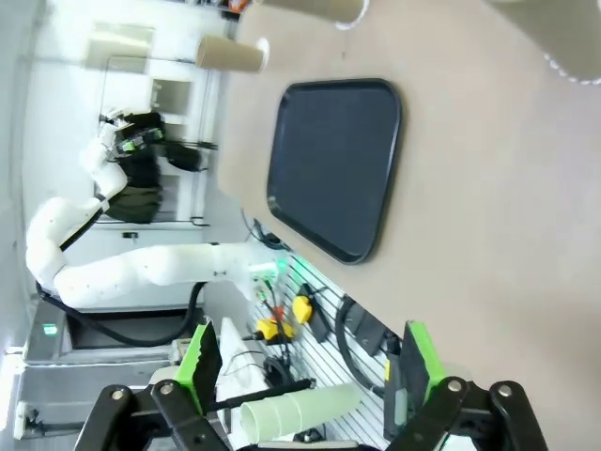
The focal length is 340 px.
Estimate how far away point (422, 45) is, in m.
0.360
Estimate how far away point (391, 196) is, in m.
0.424
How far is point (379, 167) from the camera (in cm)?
43.8
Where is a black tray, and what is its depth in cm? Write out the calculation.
Position in the image: (334, 152)
Opposite edges: (320, 247), (346, 80)
Apparent size = √((346 - 320)² + (247 - 80)²) = 169 px
Physical size ≈ 26.7 cm
Depth = focal length × physical size / apparent size = 340 × 26.7 / 169 = 53.7 cm
